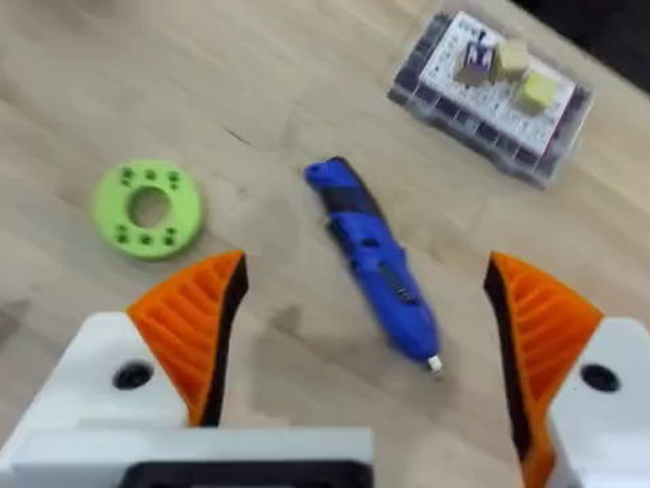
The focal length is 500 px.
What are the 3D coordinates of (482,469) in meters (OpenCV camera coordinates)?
(0.152, 0.218, 0.472)

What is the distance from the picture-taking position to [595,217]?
53.5 centimetres

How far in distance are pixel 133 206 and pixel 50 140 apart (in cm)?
9.7

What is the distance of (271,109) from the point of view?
498mm

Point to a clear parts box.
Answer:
[490, 87]

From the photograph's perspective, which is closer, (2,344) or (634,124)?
(2,344)

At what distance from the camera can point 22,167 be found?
45.6 centimetres

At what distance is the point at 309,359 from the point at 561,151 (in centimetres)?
33.6

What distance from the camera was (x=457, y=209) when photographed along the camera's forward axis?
512 mm

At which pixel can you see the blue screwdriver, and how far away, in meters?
(375, 277), 0.446 meters

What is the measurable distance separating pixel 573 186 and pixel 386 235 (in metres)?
0.24

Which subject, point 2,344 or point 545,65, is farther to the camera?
point 545,65

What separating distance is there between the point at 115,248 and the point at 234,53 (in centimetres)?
22.3

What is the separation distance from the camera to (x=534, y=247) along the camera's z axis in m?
0.52

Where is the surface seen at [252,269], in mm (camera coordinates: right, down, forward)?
(-68, 24, 472)

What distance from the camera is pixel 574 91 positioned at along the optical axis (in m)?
0.53

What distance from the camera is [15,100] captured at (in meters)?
0.46

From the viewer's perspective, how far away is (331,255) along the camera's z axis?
48.5cm
